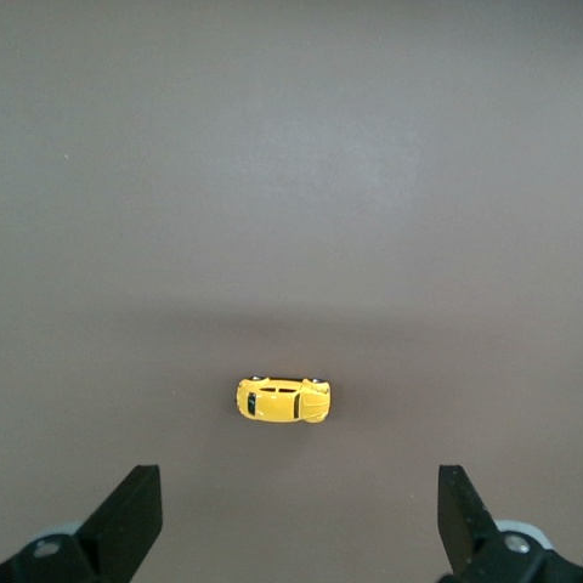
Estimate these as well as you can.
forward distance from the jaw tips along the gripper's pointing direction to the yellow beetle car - 34.0 cm.
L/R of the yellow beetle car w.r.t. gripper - Left.
